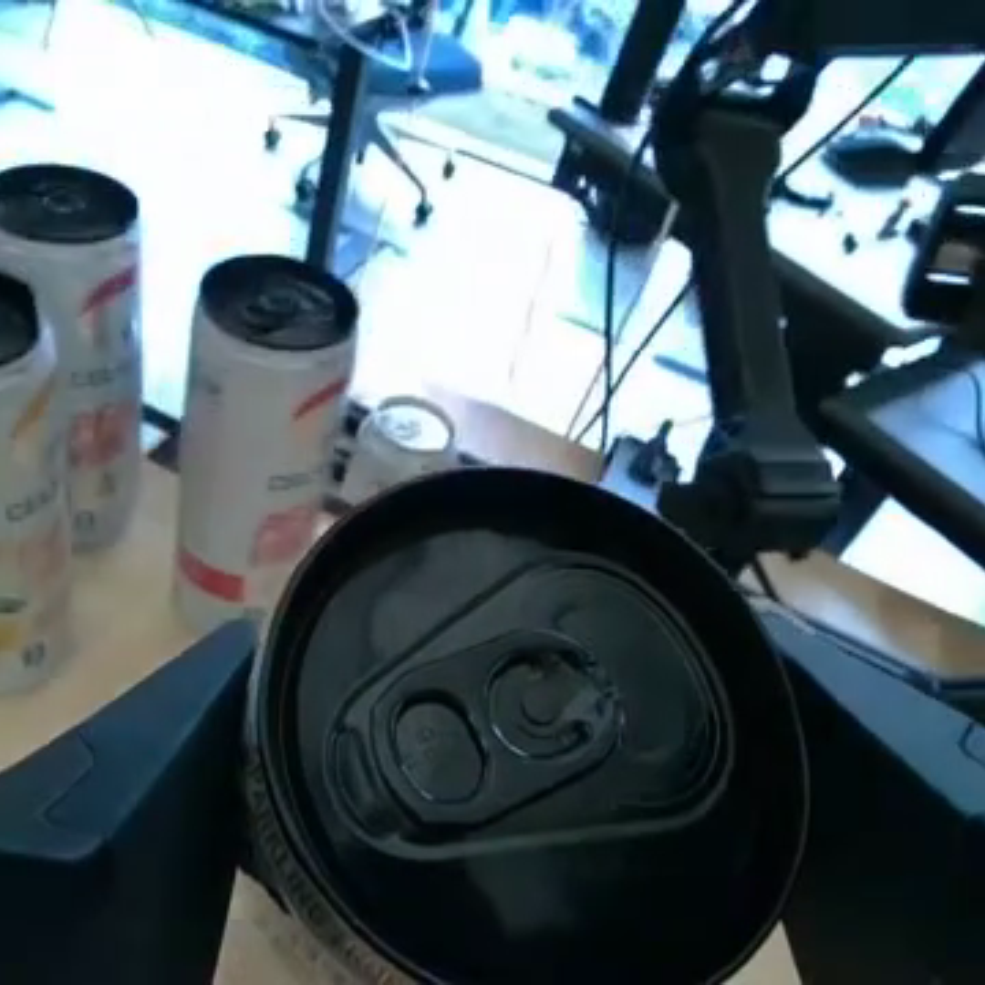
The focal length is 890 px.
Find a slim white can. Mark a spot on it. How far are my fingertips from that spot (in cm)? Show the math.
Where the fingertips would meet: pixel (467, 656), depth ≈ 11.0 cm
Slim white can: pixel (277, 313), depth ≈ 28.8 cm
Ahead = object depth − fingertip depth = 28.8 − 11.0 = 17.8 cm
Right of the fingertips ≈ -4.5 cm
Down from the fingertips ≈ -8.0 cm
Straight-line distance = √(ahead² + right² + down²) = √(17.8² + (-4.5)² + (-8.0)²) = 20.0 cm
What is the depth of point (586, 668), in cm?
9.3
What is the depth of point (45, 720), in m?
0.335
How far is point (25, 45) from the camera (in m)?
3.166
